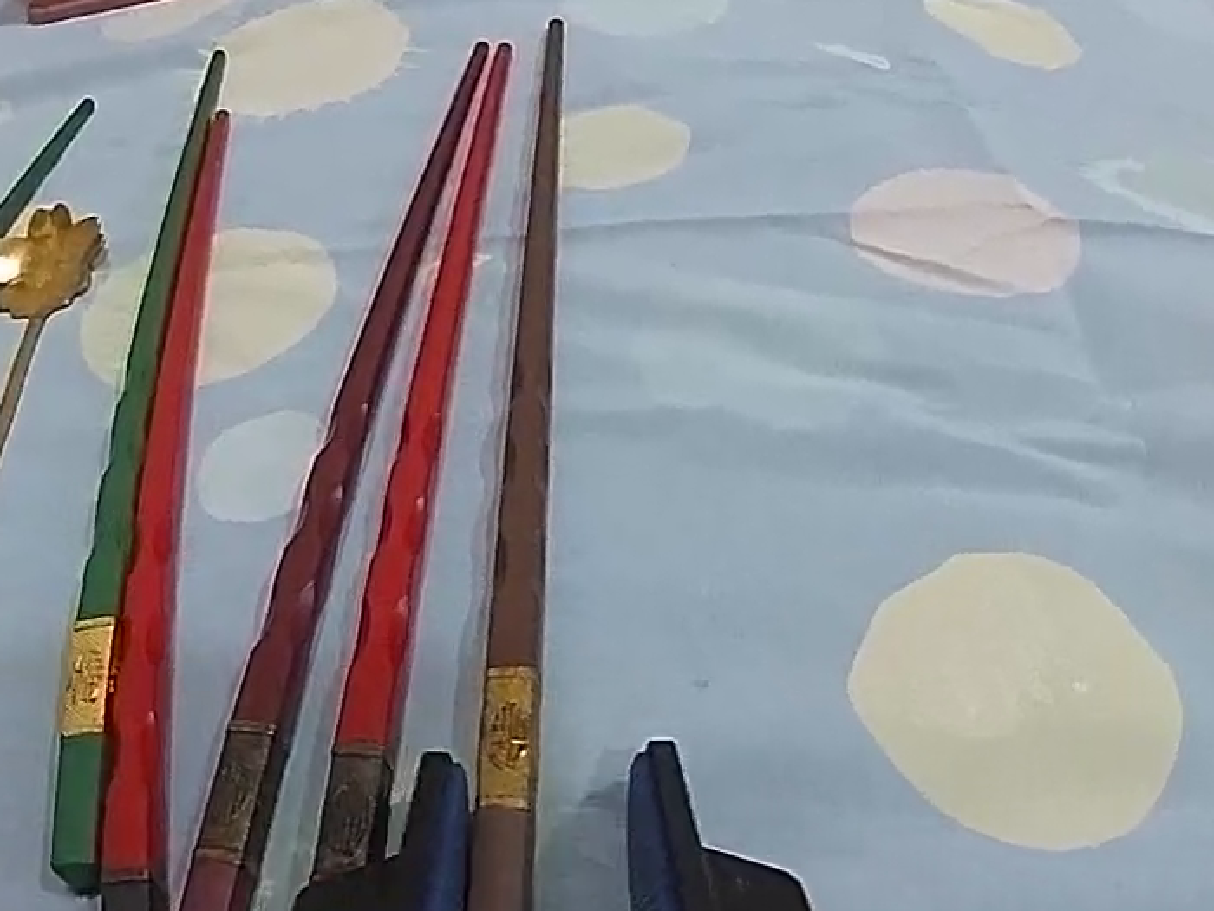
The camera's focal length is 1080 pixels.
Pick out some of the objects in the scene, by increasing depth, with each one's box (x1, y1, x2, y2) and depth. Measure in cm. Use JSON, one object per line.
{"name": "green chopstick", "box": [49, 50, 225, 894], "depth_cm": 13.1}
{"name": "red chopstick", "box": [312, 45, 512, 878], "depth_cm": 13.2}

